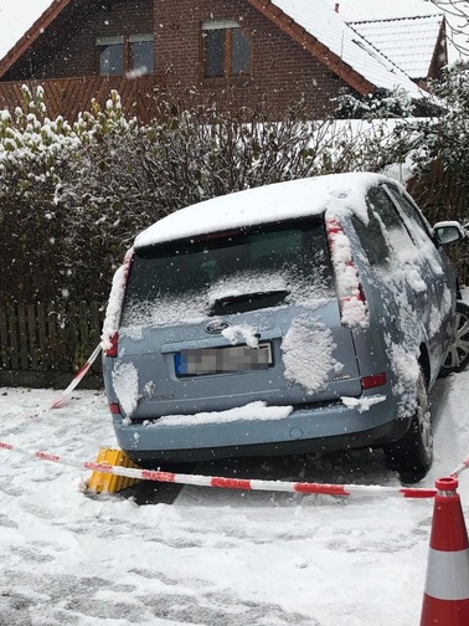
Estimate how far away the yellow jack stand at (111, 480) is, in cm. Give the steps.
Edges: (86, 482), (137, 482)
Actual span ≈ 33.4 cm
Span in pixels = 137 − 86 = 51 px
Focal length ≈ 910 px
Distance = focal length × actual span ÷ span in pixels = 910 × 33.4 ÷ 51 = 596.0 cm
